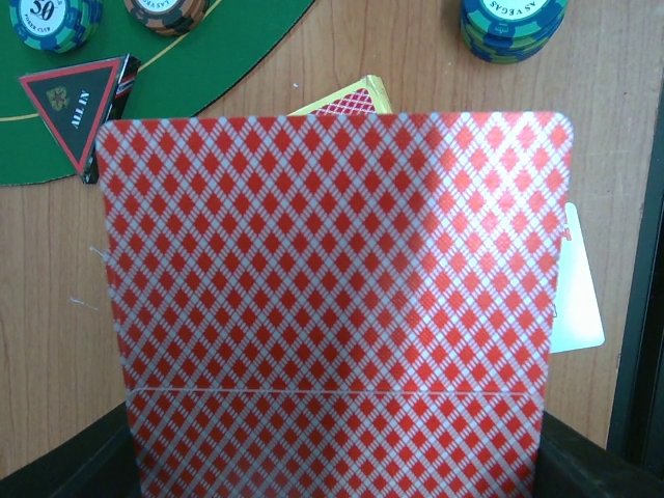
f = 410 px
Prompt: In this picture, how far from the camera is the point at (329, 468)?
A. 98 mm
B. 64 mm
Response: B

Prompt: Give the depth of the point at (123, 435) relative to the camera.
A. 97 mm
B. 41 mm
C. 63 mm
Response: C

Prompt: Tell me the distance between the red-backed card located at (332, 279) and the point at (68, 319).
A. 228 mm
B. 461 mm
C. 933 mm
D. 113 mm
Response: A

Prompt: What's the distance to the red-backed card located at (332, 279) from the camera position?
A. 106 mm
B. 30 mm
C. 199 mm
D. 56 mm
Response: D

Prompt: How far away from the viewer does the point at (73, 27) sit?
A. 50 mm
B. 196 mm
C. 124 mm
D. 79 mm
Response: B

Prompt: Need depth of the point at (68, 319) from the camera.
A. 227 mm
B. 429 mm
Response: A

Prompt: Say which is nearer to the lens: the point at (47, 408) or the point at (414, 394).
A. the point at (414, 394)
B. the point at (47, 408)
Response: A

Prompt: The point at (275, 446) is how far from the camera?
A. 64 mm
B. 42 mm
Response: A

